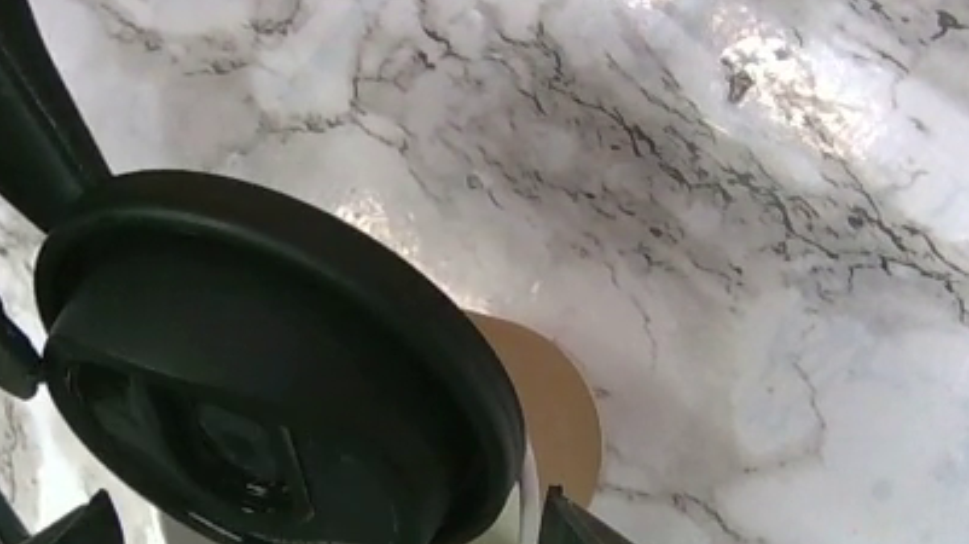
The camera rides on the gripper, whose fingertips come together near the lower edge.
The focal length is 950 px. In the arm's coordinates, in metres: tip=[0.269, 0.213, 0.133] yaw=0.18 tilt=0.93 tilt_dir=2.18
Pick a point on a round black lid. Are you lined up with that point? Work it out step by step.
Round black lid: pixel (276, 373)
Where the gripper would land if lowered straight down: (337, 523)
Gap right in the picture ≈ 0.004 m
Gap up in the picture ≈ 0.025 m
Picture right, in the arm's axes = (cos(yaw), sin(yaw)) = (cos(0.18), sin(0.18)) = (0.984, 0.179)
Picture up, in the arm's axes = (-sin(yaw), cos(yaw)) = (-0.179, 0.984)
Move = gap right · picture right + gap up · picture up = 0.004 · (0.984, 0.179) + 0.025 · (-0.179, 0.984) = (-0.001, 0.025) m
Goal = tip + move = (0.269, 0.213) + (-0.001, 0.025) = (0.268, 0.238) m
Distance to move = √((-0.001)² + 0.025²) = 0.025 m
Lined up (within 0.02 m)? 0.025 ≥ 0.02, so no
